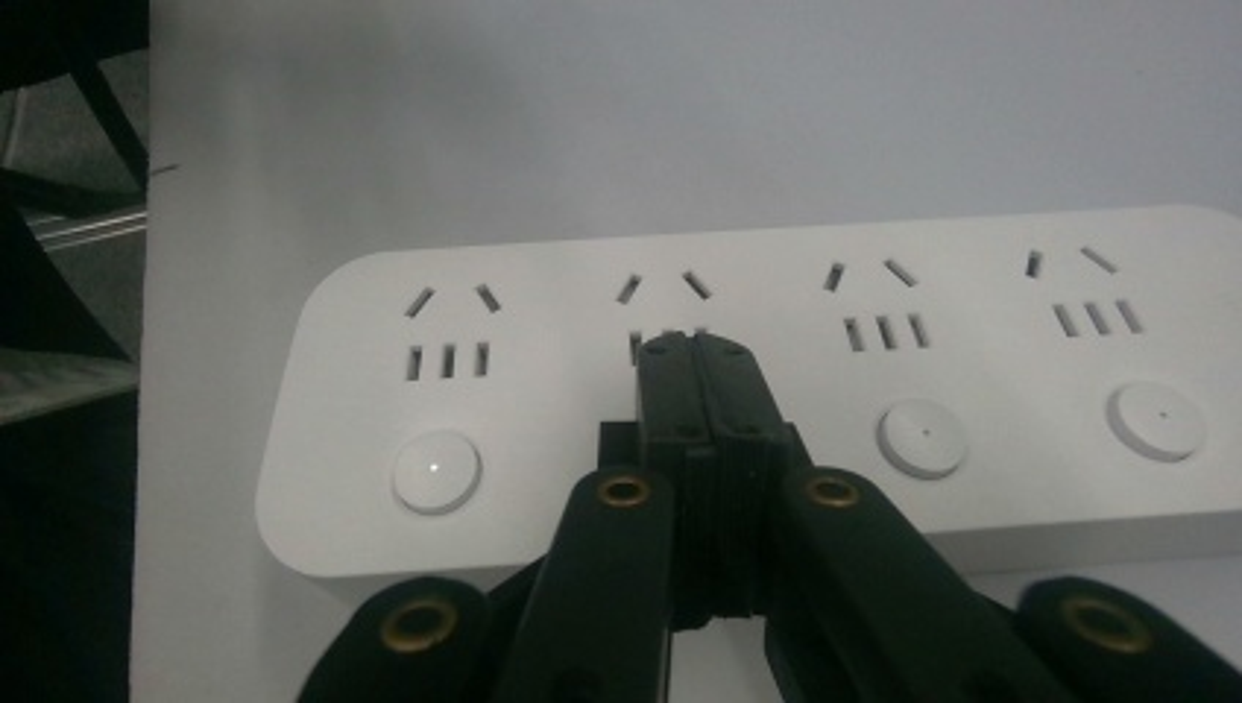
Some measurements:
If you subtract the horizontal image position of the round button at pixel (437, 470) from that of the white power strip, measured from the left edge, is the result positive?
Answer:
yes
If someone who confuses left with right were asked to point at the object on the left here, which would they point at, the white power strip or the round button at pixel (437, 470)?
Answer:
the white power strip
With y measured downward from the top of the image, whose center has the lower y number, the round button at pixel (437, 470) or the white power strip?
Answer:
the white power strip
